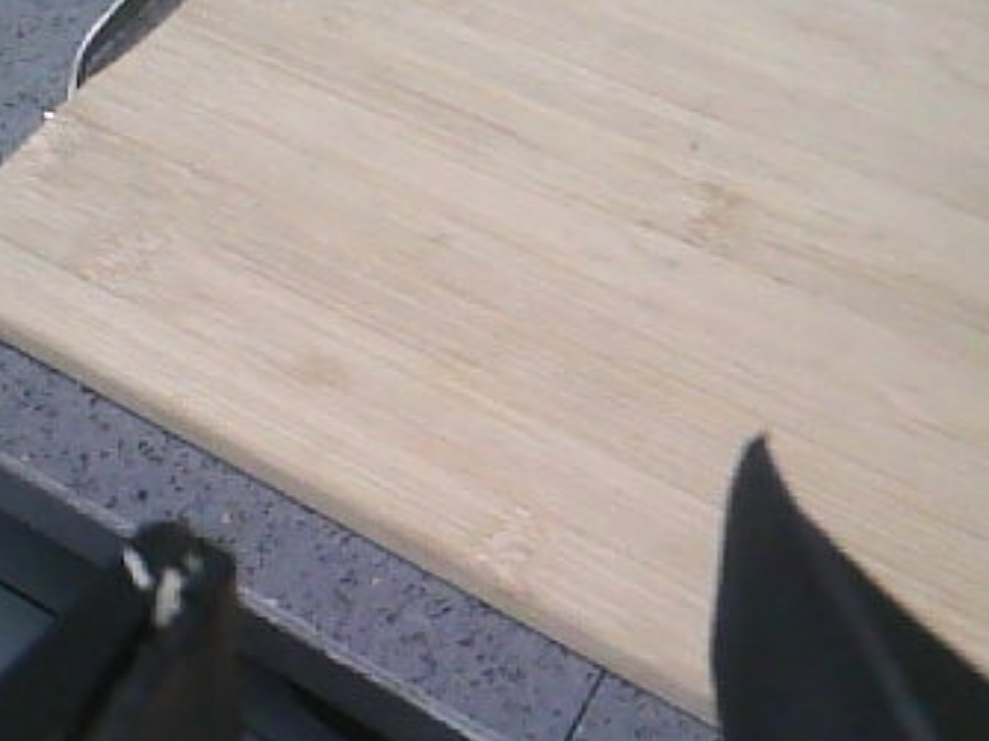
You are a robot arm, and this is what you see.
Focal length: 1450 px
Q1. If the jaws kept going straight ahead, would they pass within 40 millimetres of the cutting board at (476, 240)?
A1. no

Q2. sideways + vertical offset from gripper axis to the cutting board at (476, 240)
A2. right 6 millimetres, down 71 millimetres

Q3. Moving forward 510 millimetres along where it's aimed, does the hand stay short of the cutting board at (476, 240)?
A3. no

